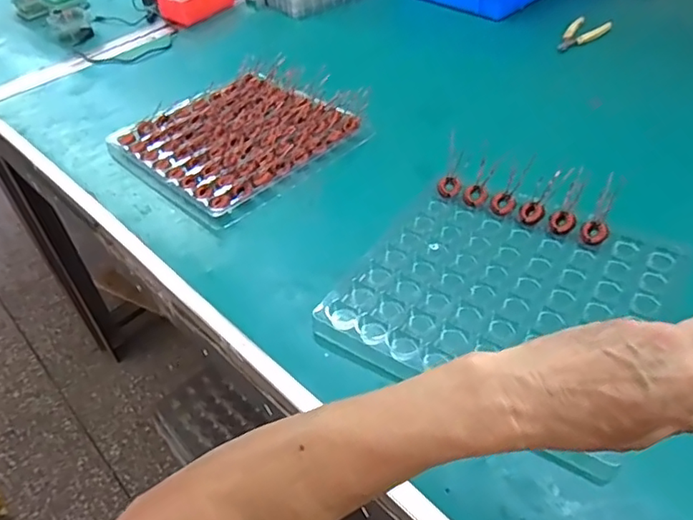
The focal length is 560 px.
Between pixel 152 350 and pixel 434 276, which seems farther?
pixel 152 350

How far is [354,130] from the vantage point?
31.31 inches

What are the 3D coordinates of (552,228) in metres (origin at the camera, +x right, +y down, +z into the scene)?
(0.228, -0.035, 0.641)

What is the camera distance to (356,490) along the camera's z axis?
0.289 m

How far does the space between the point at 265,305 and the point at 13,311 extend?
129.6 centimetres

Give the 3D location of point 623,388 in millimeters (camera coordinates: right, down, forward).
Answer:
(136, 63, 287)

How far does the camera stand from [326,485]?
28.8 cm

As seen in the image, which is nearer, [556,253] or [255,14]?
[556,253]

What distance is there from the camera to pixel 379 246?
634mm

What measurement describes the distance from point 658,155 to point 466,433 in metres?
0.760

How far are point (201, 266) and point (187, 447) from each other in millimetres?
439

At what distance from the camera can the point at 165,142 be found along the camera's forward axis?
0.797m

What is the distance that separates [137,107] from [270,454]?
79.4cm

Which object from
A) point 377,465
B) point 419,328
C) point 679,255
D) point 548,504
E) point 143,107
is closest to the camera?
point 377,465

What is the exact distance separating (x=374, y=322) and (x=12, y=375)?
1.253 meters

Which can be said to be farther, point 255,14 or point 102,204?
point 255,14

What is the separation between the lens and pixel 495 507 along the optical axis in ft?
1.426

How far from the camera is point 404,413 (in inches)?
11.71

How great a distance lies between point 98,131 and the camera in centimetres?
87.5

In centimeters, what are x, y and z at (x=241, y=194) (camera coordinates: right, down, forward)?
(-13.5, -8.4, 70.9)

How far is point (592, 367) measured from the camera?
0.293 metres

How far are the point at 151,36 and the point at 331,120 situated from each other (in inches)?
22.48

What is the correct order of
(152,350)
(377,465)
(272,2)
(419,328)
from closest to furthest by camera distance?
1. (377,465)
2. (419,328)
3. (272,2)
4. (152,350)
